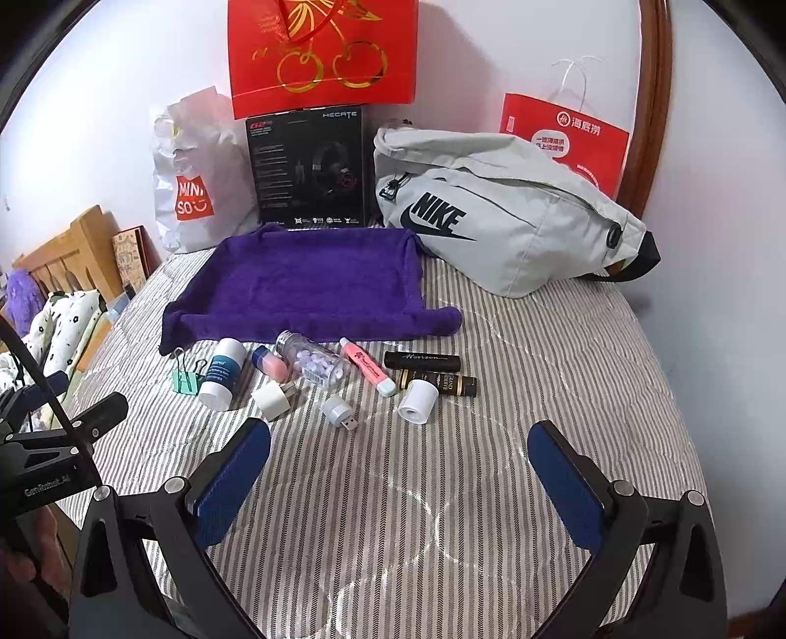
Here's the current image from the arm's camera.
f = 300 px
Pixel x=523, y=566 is 0.0 centimetres above the bed.
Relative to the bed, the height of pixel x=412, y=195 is 9.3 centimetres.
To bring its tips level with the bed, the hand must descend 13.8 centimetres.
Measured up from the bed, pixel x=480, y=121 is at 21.2 centimetres.
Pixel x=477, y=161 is 16.1 centimetres above the bed.
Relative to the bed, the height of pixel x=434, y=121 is 20.2 centimetres.
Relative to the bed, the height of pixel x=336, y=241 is 2.3 centimetres.
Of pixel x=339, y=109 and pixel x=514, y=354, pixel x=339, y=109 is higher.
